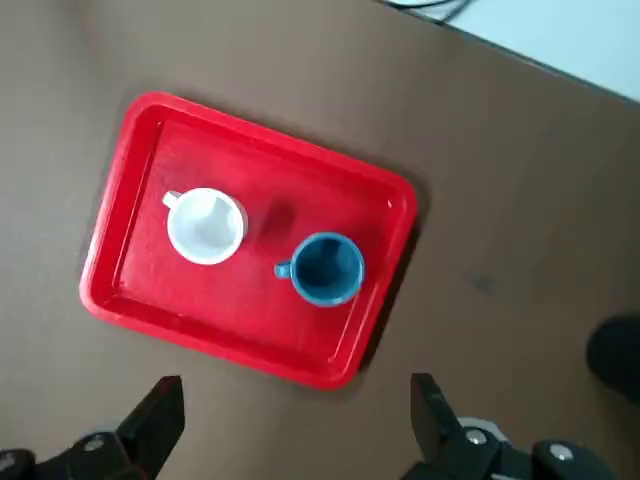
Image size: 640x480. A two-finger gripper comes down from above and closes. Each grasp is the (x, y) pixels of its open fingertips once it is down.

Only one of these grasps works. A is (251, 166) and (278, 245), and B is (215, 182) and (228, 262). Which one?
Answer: B

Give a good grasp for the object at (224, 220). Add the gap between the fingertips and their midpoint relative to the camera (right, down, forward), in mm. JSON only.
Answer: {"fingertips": [[197, 185], [225, 262]], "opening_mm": 90, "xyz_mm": [-123, -19, 432]}

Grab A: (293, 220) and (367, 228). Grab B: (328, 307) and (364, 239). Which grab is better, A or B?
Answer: B

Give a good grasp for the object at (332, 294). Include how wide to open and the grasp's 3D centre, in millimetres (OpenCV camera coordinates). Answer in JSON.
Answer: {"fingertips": [[285, 273], [366, 256]], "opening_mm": 90, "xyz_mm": [5, 25, 426]}

